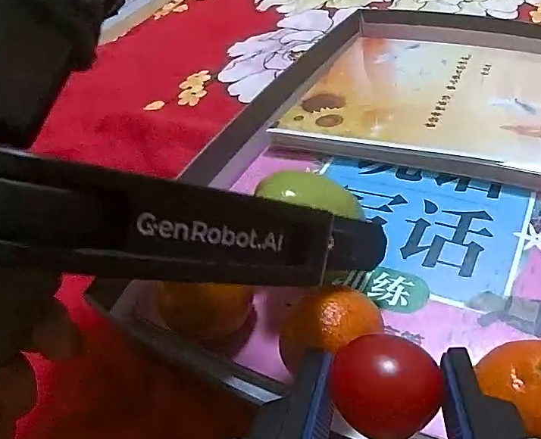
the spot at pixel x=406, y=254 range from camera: 19.8 centimetres
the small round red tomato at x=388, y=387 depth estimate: 9.7 centimetres
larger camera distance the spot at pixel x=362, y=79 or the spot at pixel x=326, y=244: the spot at pixel x=362, y=79
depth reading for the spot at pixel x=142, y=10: 65.0 centimetres
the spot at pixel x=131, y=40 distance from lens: 51.6 centimetres
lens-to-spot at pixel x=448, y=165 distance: 22.3 centimetres
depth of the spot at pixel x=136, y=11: 67.0 centimetres
